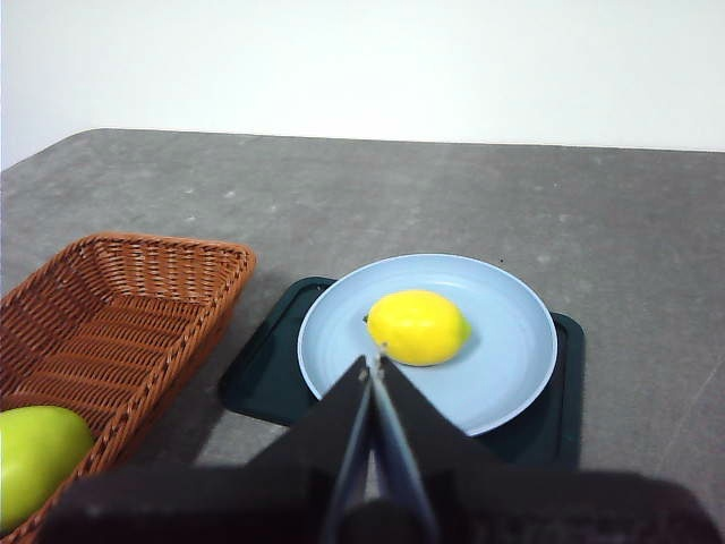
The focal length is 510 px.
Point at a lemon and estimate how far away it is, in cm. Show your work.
Position in the image: (421, 329)
Opposite edges: (386, 295), (449, 357)
Size in the image = √((449 − 386)² + (357 − 295)²) = 88 px
True size ≈ 6.5 cm
Depth = focal length × true size ÷ size in the image = 510 × 6.5 ÷ 88 = 37.7 cm
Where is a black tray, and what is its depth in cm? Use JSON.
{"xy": [263, 385], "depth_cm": 39.9}
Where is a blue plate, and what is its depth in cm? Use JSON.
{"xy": [500, 371], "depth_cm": 38.3}
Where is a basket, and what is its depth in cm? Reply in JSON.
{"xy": [107, 329], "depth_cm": 46.5}
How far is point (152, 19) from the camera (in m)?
0.797
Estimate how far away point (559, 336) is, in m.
0.414
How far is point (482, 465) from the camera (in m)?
0.079
